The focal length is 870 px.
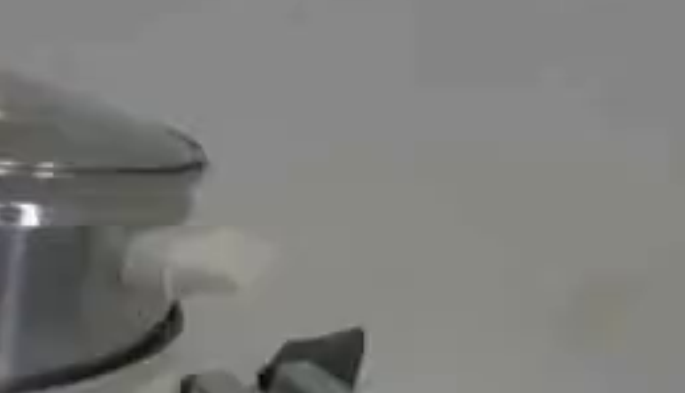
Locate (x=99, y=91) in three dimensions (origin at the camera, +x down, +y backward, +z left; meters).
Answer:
(-0.083, -0.713, 0.184)

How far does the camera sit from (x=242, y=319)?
0.70m

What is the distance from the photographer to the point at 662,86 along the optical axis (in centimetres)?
62.2

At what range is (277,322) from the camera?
697mm

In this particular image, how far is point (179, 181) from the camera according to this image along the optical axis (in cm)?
36.7

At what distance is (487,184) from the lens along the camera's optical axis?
65.6 cm

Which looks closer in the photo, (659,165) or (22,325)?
(22,325)

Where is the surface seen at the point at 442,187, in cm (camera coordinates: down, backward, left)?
(-0.7, -66.3, -7.8)

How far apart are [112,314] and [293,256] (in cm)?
35.0

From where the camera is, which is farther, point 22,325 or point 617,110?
point 617,110

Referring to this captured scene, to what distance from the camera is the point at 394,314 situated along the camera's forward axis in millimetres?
679

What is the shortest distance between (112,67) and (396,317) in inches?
11.56

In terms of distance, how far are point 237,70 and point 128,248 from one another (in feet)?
1.21

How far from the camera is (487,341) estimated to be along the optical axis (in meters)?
0.67

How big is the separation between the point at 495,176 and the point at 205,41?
247 millimetres

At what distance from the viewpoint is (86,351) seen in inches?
13.19

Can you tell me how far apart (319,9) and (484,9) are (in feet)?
0.42

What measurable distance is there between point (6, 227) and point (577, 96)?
448mm

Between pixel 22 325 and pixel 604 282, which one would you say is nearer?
pixel 22 325

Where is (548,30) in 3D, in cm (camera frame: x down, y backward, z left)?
(-12.5, -63.5, -15.6)

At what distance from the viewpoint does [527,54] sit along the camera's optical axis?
0.64 meters
